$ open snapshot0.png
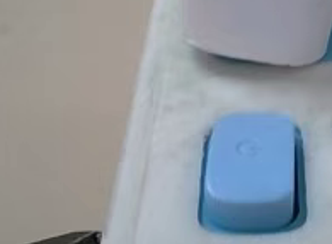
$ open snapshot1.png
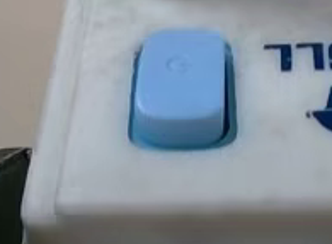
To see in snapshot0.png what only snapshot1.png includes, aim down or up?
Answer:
down
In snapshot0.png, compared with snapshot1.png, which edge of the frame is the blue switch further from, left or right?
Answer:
left
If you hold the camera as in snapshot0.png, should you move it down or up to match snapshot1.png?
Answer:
down
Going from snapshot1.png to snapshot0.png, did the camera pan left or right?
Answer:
left
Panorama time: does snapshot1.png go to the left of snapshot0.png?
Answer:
no
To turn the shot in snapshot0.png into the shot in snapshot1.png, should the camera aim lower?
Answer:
yes
